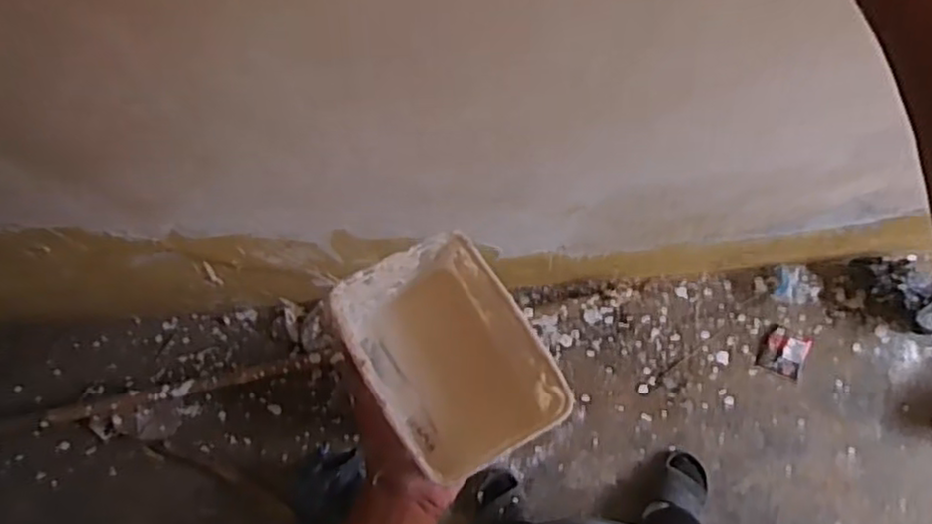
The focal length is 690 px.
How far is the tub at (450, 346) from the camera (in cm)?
51.2
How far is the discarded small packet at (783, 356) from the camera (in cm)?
143.1
